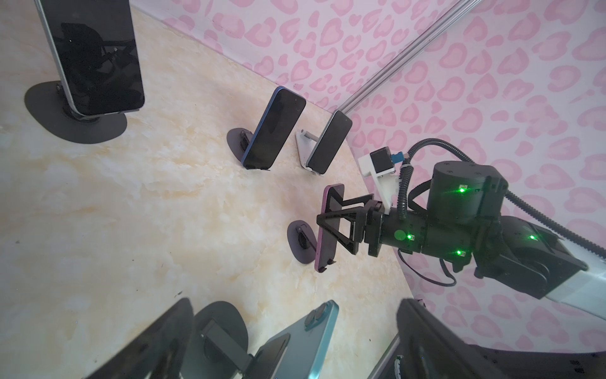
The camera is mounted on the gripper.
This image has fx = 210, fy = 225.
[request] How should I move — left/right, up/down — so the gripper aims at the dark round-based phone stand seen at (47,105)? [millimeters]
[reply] 274 mm to the left and 60 mm up
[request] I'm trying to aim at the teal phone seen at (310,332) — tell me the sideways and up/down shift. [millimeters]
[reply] 15 mm to the right and 101 mm down
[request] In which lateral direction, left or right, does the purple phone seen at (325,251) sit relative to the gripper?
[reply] right
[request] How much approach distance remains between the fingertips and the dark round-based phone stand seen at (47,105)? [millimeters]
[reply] 193 mm
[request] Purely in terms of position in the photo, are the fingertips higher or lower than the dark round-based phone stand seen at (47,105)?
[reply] lower
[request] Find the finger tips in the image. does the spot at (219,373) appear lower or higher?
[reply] lower
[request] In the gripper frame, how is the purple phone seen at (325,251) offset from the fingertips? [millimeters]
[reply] 58 mm to the right, 179 mm down and 234 mm forward
